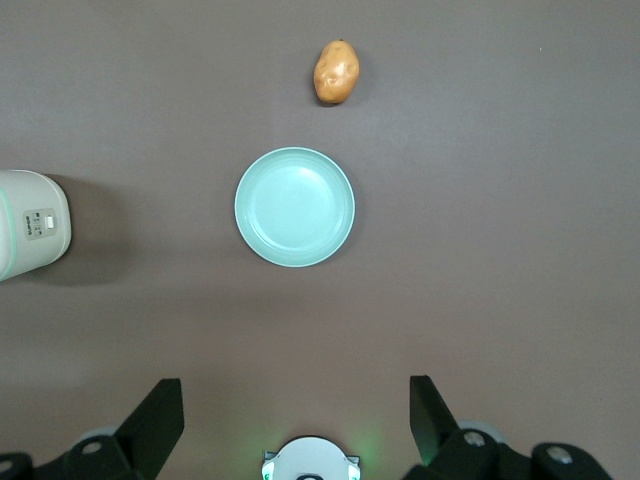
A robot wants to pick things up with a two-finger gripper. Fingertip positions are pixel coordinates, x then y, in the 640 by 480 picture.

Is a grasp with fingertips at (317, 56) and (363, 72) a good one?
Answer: Yes

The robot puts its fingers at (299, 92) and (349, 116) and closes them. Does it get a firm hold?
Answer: No

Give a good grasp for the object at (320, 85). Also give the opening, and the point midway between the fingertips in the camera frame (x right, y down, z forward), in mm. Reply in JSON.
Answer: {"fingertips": [[311, 62], [362, 85]], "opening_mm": 84, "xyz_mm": [19, -253, 584]}

